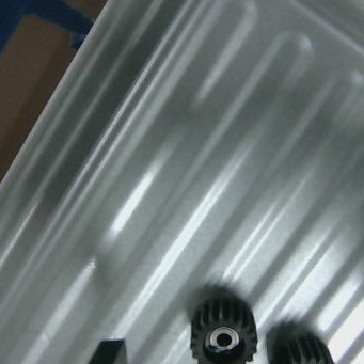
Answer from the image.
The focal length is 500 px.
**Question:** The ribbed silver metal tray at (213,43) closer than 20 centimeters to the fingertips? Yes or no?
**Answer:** Yes

